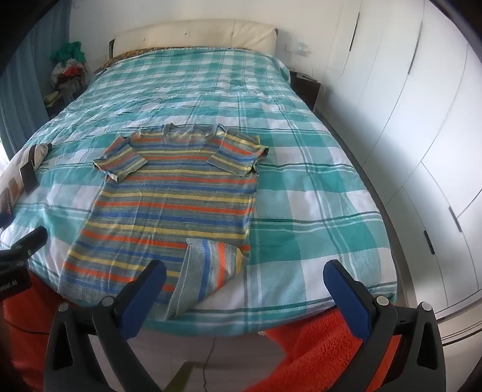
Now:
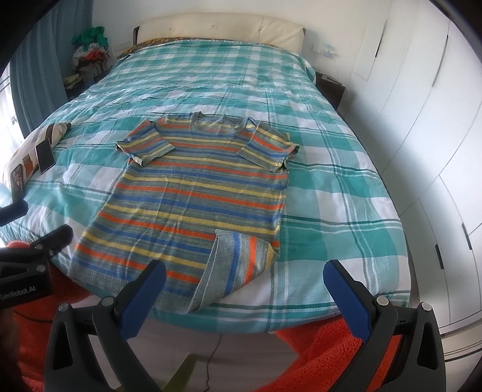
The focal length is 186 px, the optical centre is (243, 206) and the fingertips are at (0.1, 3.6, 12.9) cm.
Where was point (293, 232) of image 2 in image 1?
[264, 234]
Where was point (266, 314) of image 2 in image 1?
[242, 317]
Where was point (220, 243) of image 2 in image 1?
[192, 251]
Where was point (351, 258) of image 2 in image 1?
[326, 255]
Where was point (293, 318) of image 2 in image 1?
[270, 319]
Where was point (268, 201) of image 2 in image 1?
[238, 206]
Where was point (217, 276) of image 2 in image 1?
[191, 283]
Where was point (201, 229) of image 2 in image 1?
[174, 239]
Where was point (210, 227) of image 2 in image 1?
[181, 237]
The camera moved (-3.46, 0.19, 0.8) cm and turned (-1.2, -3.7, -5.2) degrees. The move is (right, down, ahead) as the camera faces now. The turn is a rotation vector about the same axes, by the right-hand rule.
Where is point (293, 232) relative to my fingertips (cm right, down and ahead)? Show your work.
Same point in image 1: (264, 234)
Lens distortion: too large to triangulate
Depth by eye ≈ 32.0 cm
Right of the camera ≈ 8.9 cm
Down from the camera ≈ 4.6 cm
From the fingertips = (right, down, depth) - fingertips = (8.9, 4.6, 32.0) - (0.1, 3.6, 12.9) = (8.8, 1.0, 19.1) cm
Between the fingers? no
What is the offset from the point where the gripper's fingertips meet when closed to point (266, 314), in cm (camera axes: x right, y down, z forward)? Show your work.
Same point in image 1: (242, 317)
Lens distortion: too large to triangulate
Depth by eye ≈ 24.1 cm
Right of the camera ≈ 3.4 cm
Down from the camera ≈ 16.0 cm
From the fingertips = (right, down, depth) - fingertips = (3.4, 16.0, 24.1) - (0.1, 3.6, 12.9) = (3.3, 12.4, 11.2) cm
Between the fingers? no
